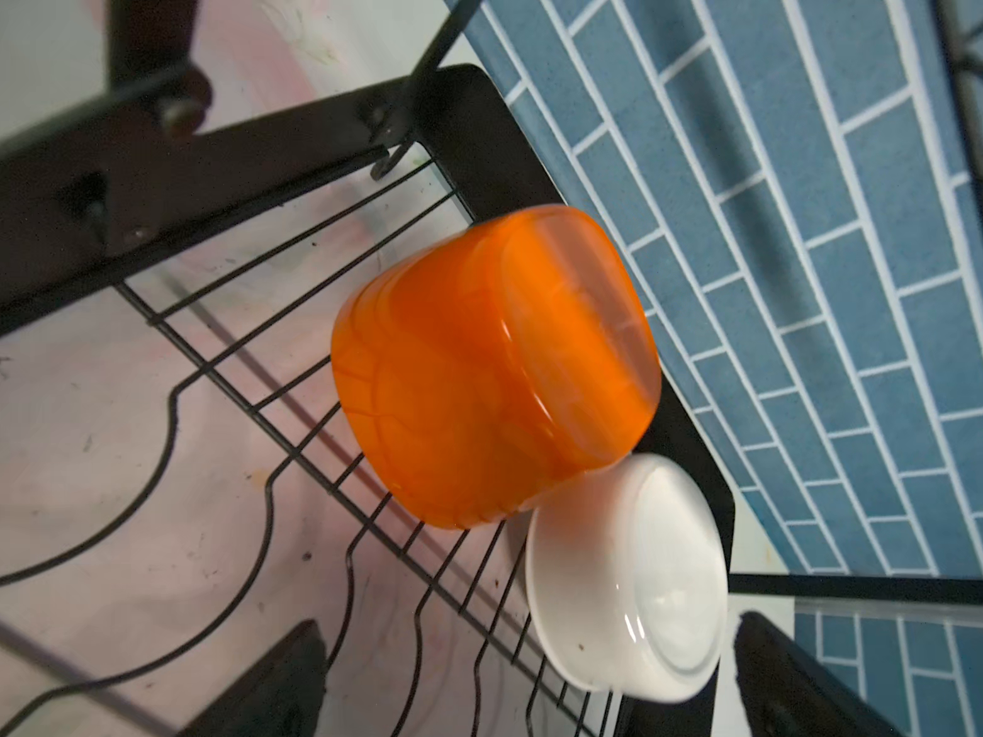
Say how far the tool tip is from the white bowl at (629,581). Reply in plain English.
From the end effector fingertips to the white bowl it is 92 millimeters.
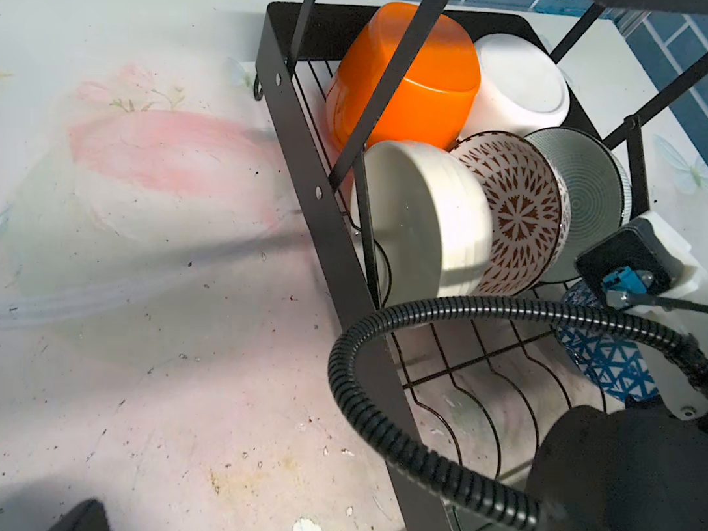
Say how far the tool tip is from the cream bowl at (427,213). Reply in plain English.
From the end effector fingertips to the cream bowl at (427,213) it is 173 millimeters.
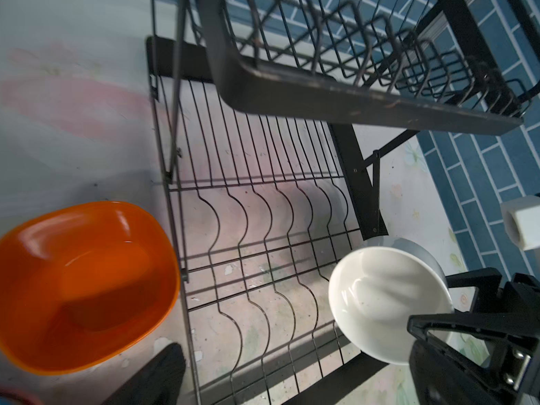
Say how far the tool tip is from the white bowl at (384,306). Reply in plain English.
From the end effector fingertips to the white bowl at (384,306) it is 184 millimeters.
